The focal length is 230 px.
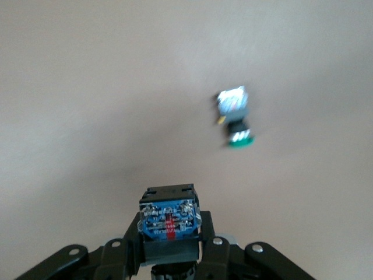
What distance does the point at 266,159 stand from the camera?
1.134ft

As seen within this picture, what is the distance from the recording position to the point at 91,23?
0.981 feet

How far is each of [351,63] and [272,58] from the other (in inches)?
4.33

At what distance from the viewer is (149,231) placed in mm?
132

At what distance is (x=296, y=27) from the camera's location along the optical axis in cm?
29.8

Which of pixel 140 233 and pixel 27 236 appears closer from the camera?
pixel 140 233

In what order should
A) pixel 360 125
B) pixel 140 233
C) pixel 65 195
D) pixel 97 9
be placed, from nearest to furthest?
pixel 140 233, pixel 97 9, pixel 360 125, pixel 65 195

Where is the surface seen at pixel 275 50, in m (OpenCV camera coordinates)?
(0.119, -0.123, 0.306)

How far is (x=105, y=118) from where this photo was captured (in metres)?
0.331

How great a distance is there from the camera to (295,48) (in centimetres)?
30.5

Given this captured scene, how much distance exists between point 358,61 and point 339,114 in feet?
0.245

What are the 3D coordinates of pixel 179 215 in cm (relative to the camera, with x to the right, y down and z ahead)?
(-0.5, 4.5, 13.5)

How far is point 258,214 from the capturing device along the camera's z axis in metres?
0.369

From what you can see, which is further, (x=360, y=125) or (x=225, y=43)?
(x=360, y=125)

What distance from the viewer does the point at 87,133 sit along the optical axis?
1.106 feet

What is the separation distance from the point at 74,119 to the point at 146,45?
0.151 meters

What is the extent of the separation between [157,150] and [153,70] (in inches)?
4.58
